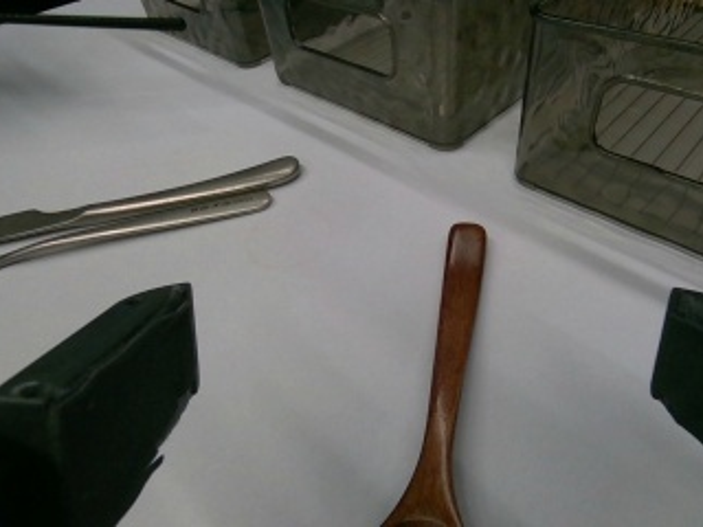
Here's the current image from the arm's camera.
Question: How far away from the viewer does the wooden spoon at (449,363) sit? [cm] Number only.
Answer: 15.6

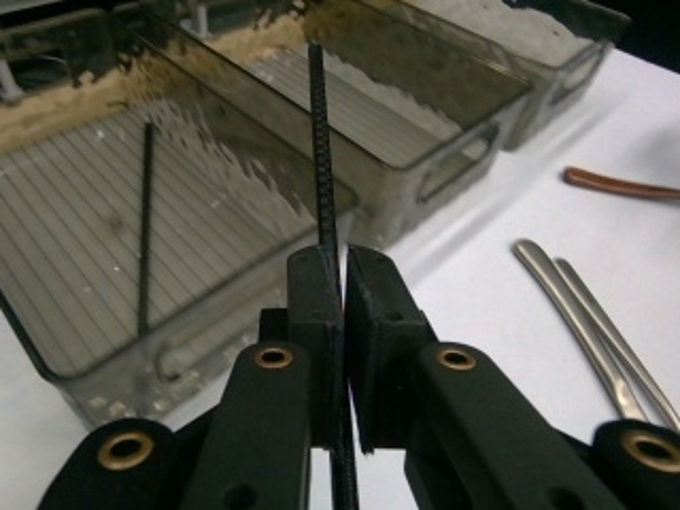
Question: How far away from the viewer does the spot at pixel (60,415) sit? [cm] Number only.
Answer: 21.1

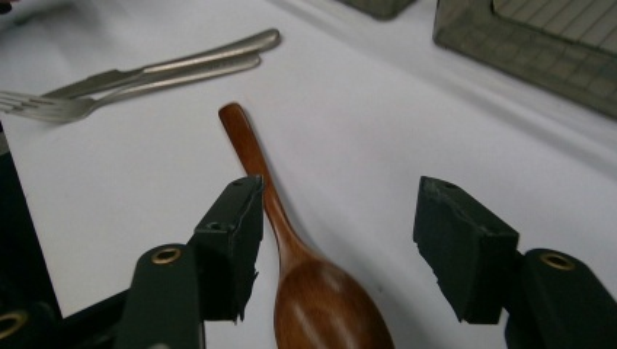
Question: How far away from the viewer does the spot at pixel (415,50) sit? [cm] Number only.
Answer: 20.4

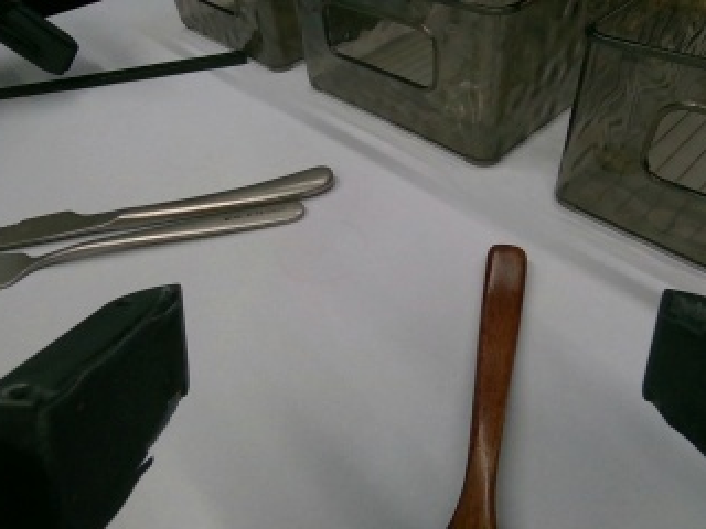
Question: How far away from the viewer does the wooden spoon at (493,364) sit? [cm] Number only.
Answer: 16.0

